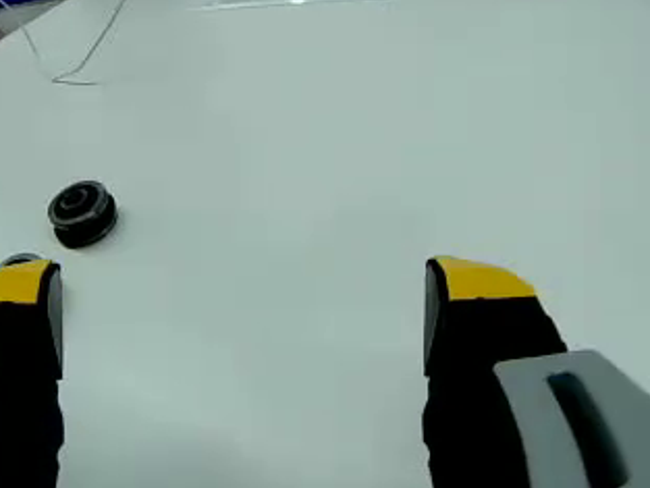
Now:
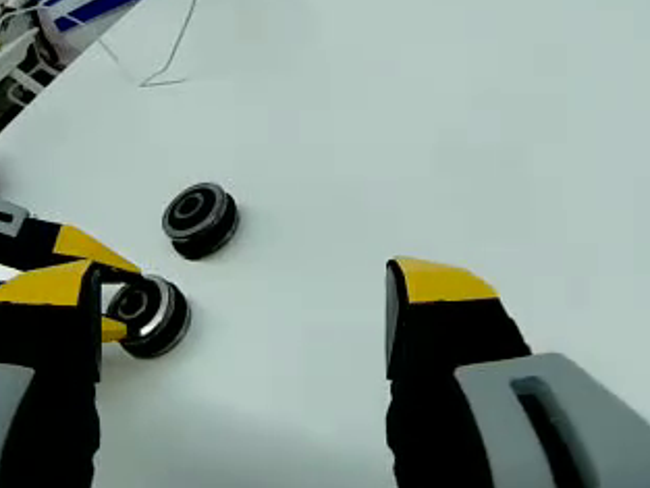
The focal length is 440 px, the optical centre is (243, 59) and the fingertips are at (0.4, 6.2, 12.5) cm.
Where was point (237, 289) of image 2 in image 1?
[114, 280]
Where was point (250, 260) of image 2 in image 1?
[127, 255]
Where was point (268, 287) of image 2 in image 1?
[146, 281]
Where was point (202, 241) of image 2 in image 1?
[81, 232]
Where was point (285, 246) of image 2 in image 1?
[163, 247]
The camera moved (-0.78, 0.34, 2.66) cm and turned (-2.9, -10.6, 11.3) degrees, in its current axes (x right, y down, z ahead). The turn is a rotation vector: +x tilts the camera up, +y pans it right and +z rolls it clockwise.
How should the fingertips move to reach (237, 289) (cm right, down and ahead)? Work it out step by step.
Match in image 1: (114, 280)
Lens distortion: too large to triangulate
Depth by eye ≈ 19.3 cm
Right of the camera ≈ -0.3 cm
Down from the camera ≈ 11.2 cm
Offset = (right, down, depth) − fingertips = (-0.3, 11.2, 19.3) − (0.4, 6.2, 12.5) = (-0.7, 5.0, 6.8) cm
Between the fingers? no
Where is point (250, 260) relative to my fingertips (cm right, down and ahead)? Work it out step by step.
Match in image 1: (127, 255)
Lens distortion: too large to triangulate
Depth by eye ≈ 20.7 cm
Right of the camera ≈ 0.4 cm
Down from the camera ≈ 10.2 cm
Offset = (right, down, depth) − fingertips = (0.4, 10.2, 20.7) − (0.4, 6.2, 12.5) = (0.0, 4.0, 8.2) cm
Between the fingers? no
